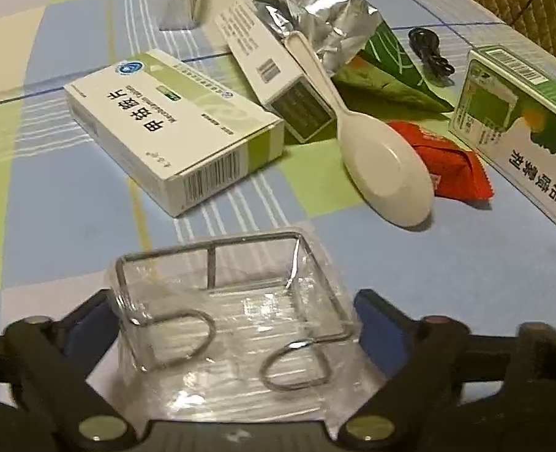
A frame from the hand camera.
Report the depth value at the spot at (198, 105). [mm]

About 232 mm

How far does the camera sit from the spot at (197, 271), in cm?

About 18.9 cm

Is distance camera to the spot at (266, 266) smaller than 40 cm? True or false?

True

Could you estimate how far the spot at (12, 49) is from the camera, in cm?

About 32.3 cm

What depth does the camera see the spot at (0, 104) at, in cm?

About 27.2 cm

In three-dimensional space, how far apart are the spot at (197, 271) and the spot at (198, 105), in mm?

About 94 mm

